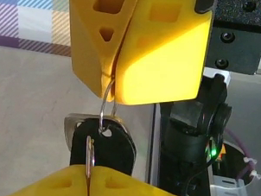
Is it the case that the surface at 118,9 lies farther from the camera than the surface at 253,162?
(A) No
(B) Yes
A
How far away does the surface at 23,131 sit from the point where this was shot?
(A) 830 mm
(B) 545 mm
B
So how far away from us is the surface at 187,90 in this picture?
(A) 187 mm
(B) 117 mm
B
